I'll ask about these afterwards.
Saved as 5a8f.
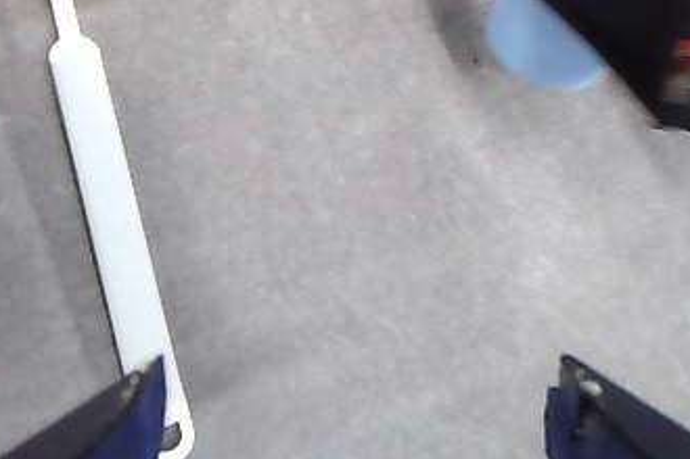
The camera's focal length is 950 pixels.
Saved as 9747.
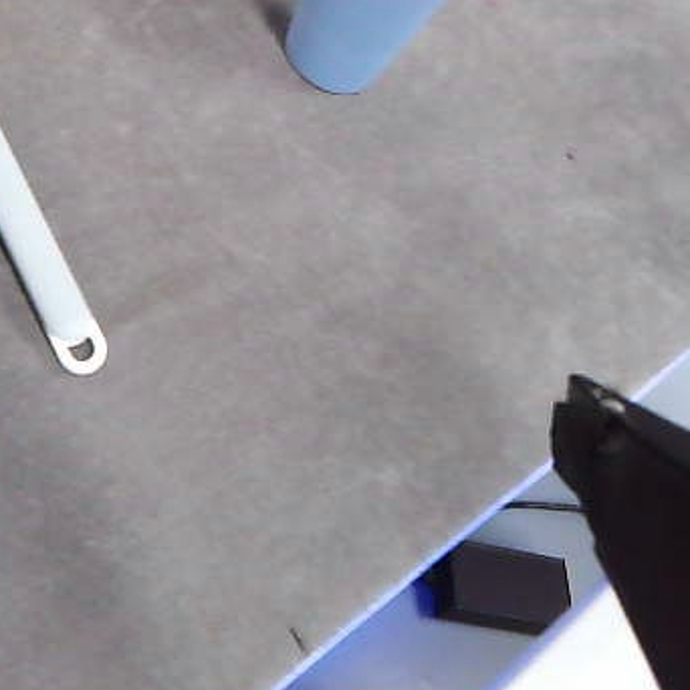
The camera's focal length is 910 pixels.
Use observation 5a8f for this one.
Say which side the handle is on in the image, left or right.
Left.
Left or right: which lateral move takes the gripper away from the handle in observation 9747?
Right.
